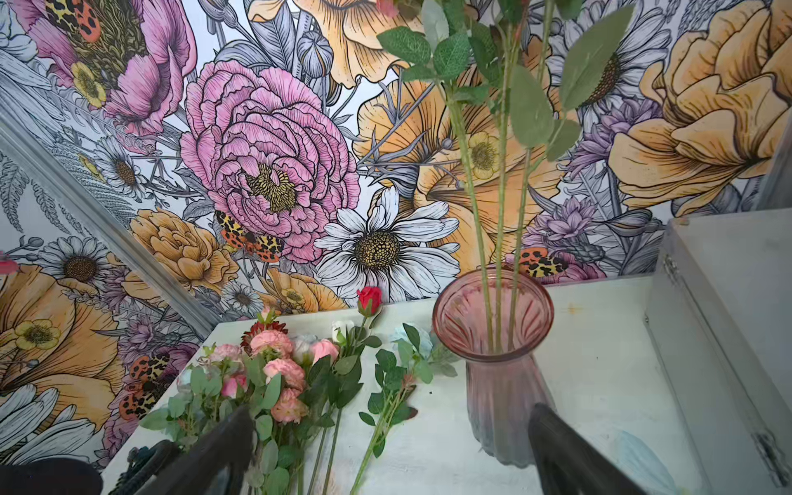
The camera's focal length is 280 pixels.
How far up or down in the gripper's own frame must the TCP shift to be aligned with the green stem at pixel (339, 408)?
33.2 centimeters down
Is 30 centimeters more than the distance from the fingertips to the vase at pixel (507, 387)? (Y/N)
Y
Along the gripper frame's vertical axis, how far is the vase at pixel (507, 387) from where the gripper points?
12.6 centimeters down
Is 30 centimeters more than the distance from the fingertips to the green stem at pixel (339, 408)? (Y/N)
N
